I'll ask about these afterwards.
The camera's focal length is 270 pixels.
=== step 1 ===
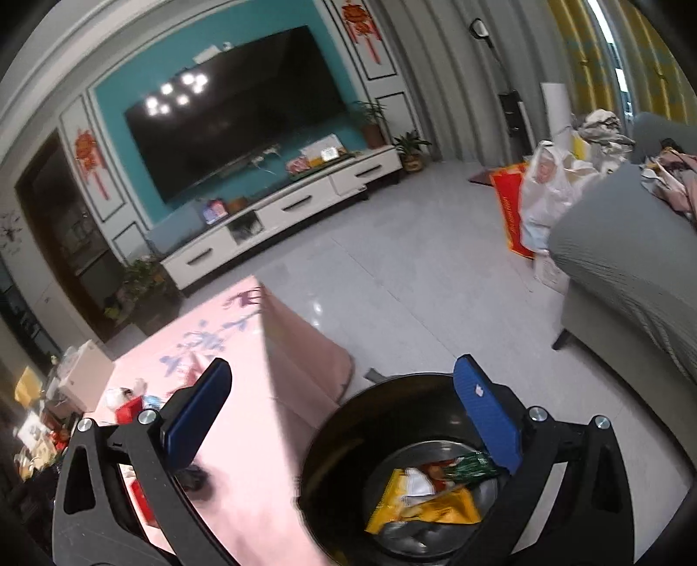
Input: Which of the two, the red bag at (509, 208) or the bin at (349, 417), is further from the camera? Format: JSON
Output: {"estimate": "red bag"}
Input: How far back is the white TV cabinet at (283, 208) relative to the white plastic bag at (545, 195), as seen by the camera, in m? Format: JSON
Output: {"estimate_m": 1.30}
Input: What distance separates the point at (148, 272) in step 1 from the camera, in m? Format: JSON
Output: {"estimate_m": 1.75}
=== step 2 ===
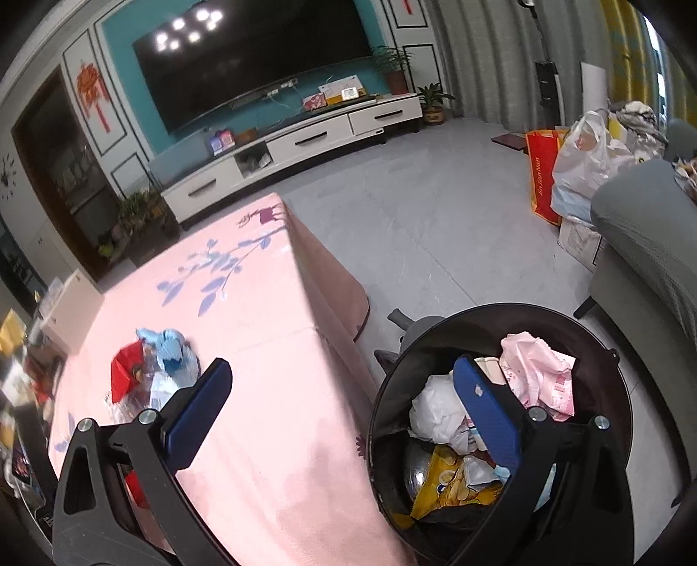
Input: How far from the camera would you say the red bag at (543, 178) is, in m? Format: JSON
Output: {"estimate_m": 0.74}
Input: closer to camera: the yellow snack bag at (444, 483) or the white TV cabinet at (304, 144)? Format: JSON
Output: {"estimate": "yellow snack bag"}
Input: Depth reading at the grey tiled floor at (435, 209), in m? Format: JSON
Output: {"estimate_m": 1.06}
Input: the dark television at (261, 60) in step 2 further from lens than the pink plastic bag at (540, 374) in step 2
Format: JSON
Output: {"estimate": true}
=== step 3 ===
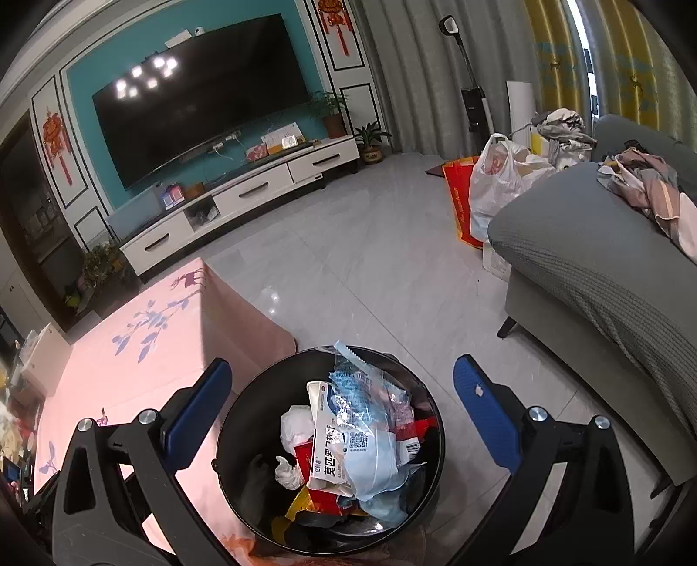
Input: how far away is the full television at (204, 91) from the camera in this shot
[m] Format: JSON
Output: {"estimate_m": 1.43}
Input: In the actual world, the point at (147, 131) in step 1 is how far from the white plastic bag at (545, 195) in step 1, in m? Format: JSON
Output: {"estimate_m": 2.45}
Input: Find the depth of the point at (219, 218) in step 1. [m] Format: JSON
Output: {"estimate_m": 1.79}
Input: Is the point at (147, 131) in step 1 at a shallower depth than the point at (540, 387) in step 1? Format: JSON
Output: {"estimate": false}
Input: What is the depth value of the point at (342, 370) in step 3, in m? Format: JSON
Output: {"estimate_m": 0.29}
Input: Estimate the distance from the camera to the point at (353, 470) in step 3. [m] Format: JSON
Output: {"estimate_m": 0.16}
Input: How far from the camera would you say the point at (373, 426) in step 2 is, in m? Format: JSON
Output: {"estimate_m": 0.17}
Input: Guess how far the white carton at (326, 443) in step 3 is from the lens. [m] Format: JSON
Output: {"estimate_m": 0.20}
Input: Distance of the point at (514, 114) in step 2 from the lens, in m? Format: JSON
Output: {"estimate_m": 1.45}
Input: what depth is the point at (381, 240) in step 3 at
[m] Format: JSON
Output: {"estimate_m": 1.23}
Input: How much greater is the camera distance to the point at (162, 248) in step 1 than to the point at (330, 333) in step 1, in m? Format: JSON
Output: {"estimate_m": 0.74}
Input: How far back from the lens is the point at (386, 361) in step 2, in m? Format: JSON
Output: {"estimate_m": 0.39}
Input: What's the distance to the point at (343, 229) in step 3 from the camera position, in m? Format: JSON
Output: {"estimate_m": 1.42}
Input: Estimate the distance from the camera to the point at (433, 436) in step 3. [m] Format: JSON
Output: {"estimate_m": 0.22}
